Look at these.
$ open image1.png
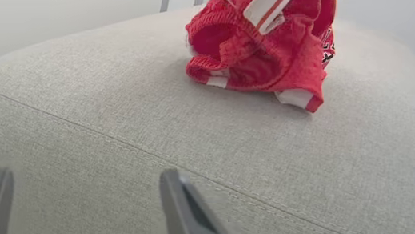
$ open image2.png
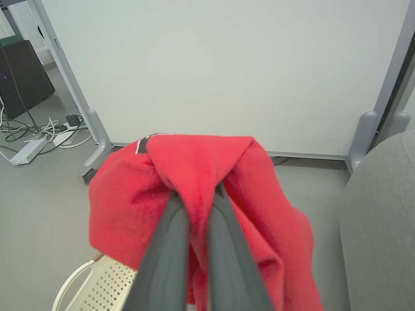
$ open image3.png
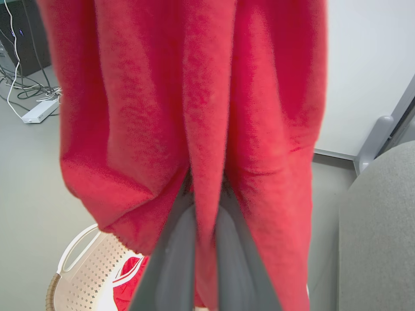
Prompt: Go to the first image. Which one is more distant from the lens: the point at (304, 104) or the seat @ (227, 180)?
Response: The point at (304, 104) is the more distant one.

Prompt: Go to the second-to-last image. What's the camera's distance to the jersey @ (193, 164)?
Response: Roughly 2.9 inches.

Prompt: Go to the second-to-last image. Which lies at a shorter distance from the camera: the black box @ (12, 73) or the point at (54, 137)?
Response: The point at (54, 137) is nearer.

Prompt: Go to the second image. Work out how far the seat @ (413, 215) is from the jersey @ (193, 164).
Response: ~12.7 inches

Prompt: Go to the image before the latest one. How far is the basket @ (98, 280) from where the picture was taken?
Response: Maybe 16.9 inches.

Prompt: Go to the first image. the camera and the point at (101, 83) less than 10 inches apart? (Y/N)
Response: N

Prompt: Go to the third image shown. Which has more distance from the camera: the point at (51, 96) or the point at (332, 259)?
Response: The point at (51, 96) is further.

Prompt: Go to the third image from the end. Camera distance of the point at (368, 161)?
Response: It's 13.9 inches away.

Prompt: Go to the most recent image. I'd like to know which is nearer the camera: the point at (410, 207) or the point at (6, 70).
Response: The point at (410, 207), by the look of it.

